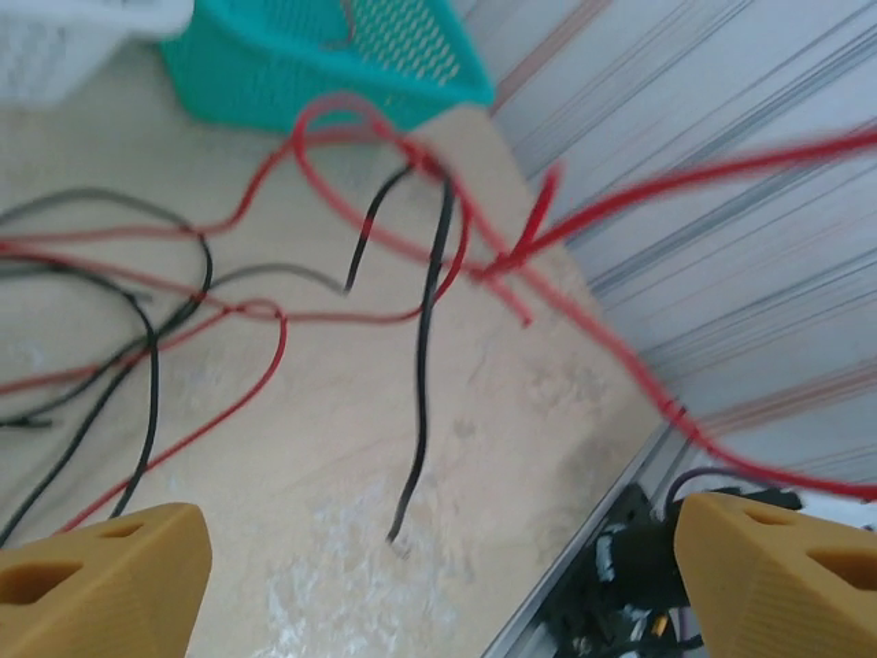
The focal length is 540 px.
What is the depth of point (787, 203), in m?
0.574
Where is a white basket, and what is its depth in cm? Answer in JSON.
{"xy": [56, 41], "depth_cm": 23.8}
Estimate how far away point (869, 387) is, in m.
0.567
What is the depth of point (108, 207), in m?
0.297
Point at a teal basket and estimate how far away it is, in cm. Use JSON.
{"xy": [251, 61], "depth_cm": 30.1}
